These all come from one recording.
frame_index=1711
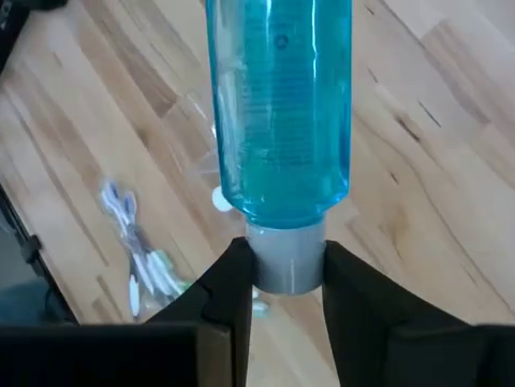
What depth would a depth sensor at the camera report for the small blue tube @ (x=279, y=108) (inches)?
~3.3 inches.

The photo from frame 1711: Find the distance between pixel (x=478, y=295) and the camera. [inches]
~12.0 inches.

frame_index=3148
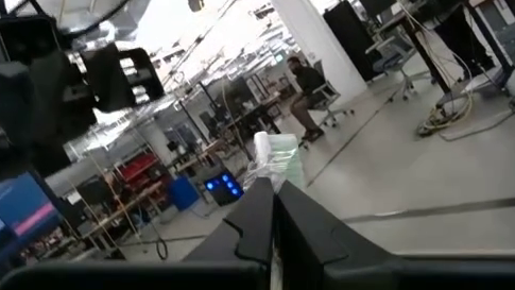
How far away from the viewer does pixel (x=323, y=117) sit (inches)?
~227.5 inches.

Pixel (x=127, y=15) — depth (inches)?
~174.0 inches.

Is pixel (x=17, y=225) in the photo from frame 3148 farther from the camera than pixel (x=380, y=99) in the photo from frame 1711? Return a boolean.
True

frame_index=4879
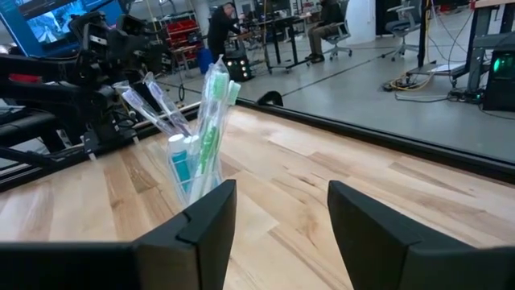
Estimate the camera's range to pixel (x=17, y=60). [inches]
~22.8 inches.

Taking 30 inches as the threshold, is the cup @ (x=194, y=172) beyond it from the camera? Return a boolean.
False

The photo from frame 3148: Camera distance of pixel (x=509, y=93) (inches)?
~109.7 inches.

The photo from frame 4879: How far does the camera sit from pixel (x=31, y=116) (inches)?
~37.6 inches.

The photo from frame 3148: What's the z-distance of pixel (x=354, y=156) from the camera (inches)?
~146.9 inches.

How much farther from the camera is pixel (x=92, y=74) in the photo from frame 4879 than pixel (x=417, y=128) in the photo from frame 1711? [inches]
11.1 inches.

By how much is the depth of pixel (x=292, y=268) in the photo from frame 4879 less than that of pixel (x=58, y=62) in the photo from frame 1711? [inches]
9.9 inches.

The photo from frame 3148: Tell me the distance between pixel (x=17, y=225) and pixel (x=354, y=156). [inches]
~130.9 inches.

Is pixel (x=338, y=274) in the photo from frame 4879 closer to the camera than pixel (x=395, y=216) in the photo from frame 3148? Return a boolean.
True

